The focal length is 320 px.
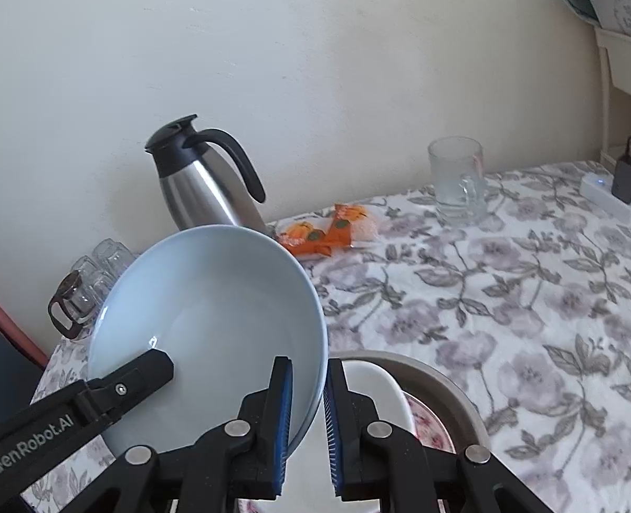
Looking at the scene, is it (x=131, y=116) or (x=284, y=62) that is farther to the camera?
(x=131, y=116)

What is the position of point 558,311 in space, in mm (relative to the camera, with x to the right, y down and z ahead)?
(275, 55, 285)

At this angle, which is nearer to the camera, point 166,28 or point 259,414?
point 259,414

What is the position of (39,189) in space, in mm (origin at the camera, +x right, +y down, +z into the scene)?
(-724, -198, 608)

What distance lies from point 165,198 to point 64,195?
0.45 metres

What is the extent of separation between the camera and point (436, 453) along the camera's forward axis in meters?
0.07

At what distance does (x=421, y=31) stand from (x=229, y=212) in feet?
1.42

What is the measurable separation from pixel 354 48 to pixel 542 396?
1.764 ft

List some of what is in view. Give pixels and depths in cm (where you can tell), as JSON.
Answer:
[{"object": "white bowl", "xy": [376, 399]}, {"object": "glass mug", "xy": [456, 179]}, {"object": "round grey tray", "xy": [443, 384], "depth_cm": 23.3}]

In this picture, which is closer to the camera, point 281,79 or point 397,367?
point 397,367

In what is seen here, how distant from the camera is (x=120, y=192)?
62.4cm

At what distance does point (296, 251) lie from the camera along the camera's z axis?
0.49 metres

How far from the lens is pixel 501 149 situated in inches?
20.52

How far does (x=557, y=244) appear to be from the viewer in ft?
1.15

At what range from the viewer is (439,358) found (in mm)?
311

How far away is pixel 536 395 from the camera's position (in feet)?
0.78

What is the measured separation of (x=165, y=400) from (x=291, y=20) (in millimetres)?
534

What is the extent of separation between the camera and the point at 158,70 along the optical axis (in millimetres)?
464
